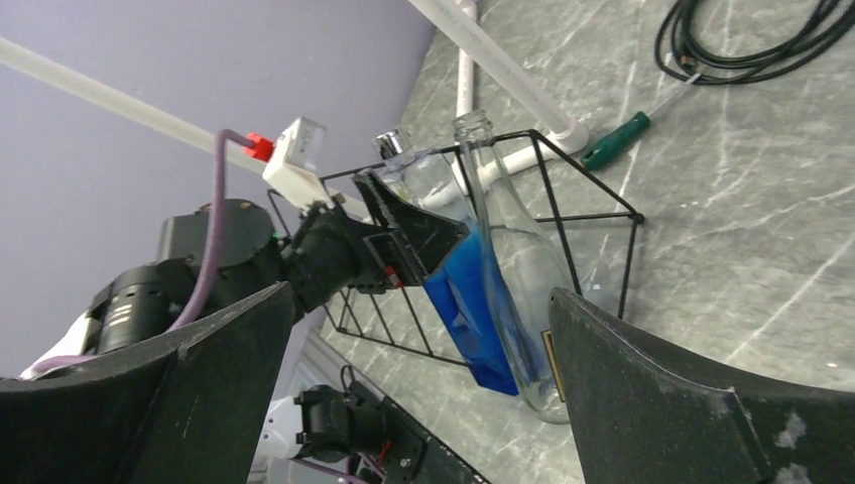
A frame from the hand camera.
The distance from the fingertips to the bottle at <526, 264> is 23.8 cm.
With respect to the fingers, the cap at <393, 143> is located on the left.
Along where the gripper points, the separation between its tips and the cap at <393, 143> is 23.2 cm.
